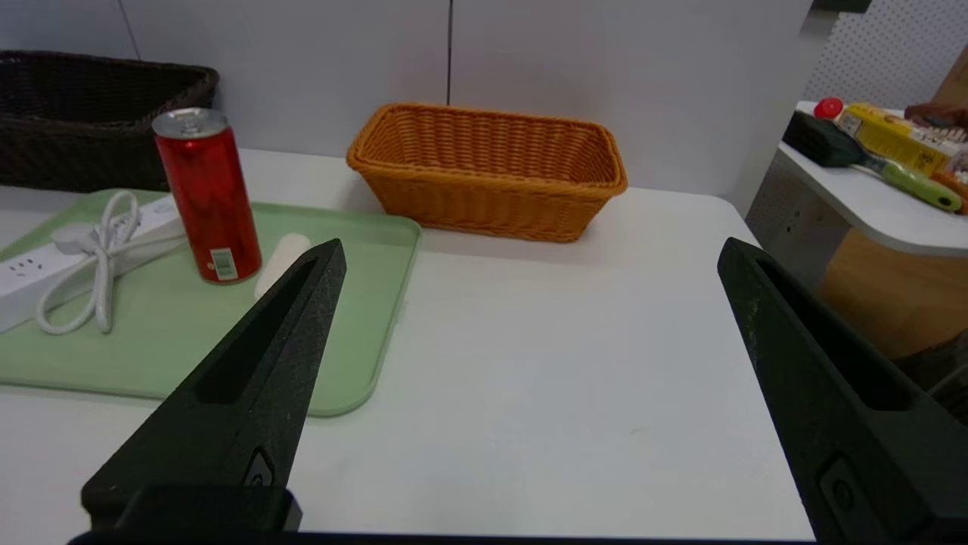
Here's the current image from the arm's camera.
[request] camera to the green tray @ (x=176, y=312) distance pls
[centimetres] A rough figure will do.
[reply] 42 centimetres from the camera.
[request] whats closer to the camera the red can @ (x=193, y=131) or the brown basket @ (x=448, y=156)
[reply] That would be the red can.
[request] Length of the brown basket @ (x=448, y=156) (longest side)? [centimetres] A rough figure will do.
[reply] It's about 28 centimetres long.
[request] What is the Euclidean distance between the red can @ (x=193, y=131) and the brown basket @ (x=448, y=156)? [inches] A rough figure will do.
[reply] approx 13 inches
